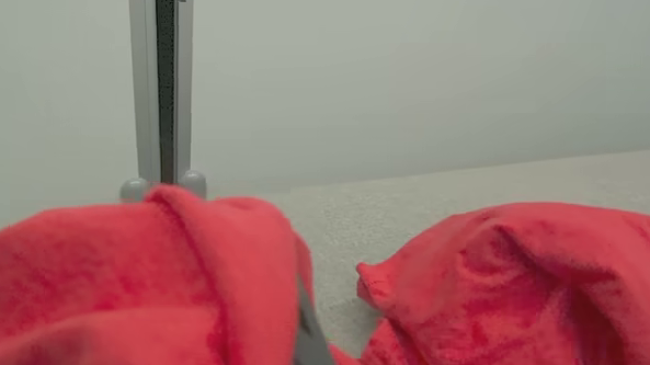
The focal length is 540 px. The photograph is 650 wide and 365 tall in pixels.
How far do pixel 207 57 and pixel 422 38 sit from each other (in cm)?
32.6

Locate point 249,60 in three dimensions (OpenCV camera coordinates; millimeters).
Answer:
(-101, -159, 708)

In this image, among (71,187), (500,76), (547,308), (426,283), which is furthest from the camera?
(500,76)

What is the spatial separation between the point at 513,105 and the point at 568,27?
0.147m

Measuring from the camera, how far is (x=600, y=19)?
98.1cm

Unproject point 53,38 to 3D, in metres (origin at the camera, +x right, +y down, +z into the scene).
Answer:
(-0.307, -0.164, 0.581)

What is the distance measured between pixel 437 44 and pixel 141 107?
0.448 m

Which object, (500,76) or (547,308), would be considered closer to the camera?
(547,308)

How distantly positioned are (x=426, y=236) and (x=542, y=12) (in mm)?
742

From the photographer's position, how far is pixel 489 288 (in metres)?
0.239

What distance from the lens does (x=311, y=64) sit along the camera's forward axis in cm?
75.5

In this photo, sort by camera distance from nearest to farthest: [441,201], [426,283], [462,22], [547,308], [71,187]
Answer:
1. [547,308]
2. [426,283]
3. [441,201]
4. [71,187]
5. [462,22]

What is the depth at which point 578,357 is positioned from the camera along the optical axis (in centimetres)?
22.3

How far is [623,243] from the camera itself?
0.227 meters

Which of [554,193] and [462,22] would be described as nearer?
[554,193]

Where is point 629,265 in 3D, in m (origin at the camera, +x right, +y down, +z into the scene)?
(0.116, 0.033, 0.219)

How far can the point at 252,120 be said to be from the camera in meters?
0.747

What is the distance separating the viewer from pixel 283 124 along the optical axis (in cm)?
77.5

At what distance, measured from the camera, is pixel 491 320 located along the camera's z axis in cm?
23.6

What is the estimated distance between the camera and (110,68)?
626mm

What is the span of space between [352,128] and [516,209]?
1.974 feet

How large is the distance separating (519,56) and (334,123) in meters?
0.340

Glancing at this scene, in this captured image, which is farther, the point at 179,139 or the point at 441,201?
the point at 179,139
